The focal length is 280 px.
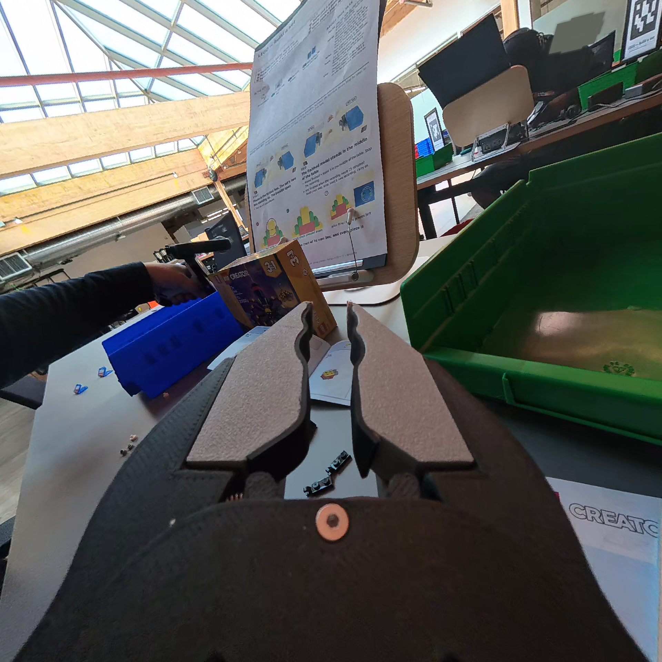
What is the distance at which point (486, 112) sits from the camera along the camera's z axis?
4.219 ft

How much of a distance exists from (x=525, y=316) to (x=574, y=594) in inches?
10.97

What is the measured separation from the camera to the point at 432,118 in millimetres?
2245

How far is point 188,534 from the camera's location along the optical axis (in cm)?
4.8

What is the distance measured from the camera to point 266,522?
49 mm

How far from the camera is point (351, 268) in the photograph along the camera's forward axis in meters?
0.39

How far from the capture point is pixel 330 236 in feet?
1.34

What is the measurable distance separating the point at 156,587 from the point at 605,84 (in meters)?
2.06

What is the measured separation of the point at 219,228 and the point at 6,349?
1.50 metres

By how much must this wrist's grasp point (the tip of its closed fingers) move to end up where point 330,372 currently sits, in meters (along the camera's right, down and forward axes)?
(-0.001, 0.062, 0.163)

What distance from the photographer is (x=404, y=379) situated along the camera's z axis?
0.285ft

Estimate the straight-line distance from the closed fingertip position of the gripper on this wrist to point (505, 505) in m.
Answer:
0.11

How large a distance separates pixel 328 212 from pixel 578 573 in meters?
0.42

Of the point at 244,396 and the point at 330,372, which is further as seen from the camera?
the point at 330,372

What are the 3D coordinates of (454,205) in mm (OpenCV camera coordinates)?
(1165, -1185, 2625)

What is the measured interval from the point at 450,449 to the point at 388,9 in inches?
279.61

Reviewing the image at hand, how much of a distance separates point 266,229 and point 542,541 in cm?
52.9

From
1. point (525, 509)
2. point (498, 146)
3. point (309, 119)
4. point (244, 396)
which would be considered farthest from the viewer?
point (498, 146)

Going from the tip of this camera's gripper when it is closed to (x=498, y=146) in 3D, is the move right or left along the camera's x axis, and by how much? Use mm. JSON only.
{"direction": "right", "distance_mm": 822}

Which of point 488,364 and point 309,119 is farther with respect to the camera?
point 309,119

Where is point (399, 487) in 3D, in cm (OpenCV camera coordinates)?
(1.4, 3.3, 5.8)

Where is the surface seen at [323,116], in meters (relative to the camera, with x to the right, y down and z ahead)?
(-0.010, -0.303, 0.392)

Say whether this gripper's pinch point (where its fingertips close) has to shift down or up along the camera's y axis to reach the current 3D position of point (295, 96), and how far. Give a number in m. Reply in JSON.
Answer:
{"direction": "up", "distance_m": 0.356}

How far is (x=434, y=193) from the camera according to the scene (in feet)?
5.27

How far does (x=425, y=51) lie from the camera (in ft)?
16.11

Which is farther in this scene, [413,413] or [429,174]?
[429,174]

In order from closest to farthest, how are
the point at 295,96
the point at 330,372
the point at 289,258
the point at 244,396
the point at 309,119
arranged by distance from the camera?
the point at 244,396, the point at 330,372, the point at 289,258, the point at 309,119, the point at 295,96
